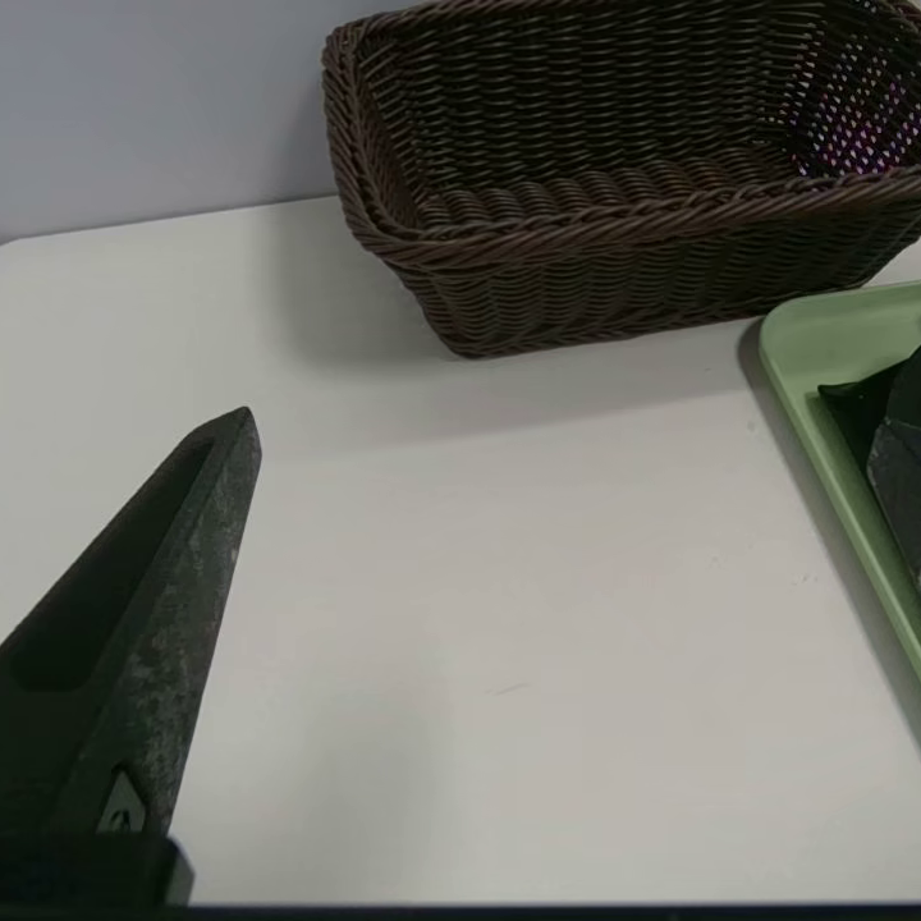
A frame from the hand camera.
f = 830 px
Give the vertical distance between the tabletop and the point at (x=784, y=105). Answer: 3.7 cm
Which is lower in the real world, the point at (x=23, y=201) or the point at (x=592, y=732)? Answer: the point at (x=592, y=732)
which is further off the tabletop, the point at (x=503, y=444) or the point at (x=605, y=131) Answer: the point at (x=605, y=131)
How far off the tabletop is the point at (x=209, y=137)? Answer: 5.0 cm
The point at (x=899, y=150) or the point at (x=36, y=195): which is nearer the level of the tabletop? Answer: the point at (x=36, y=195)
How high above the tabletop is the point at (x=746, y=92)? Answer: 4.4 cm
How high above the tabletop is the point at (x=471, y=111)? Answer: 5.6 cm
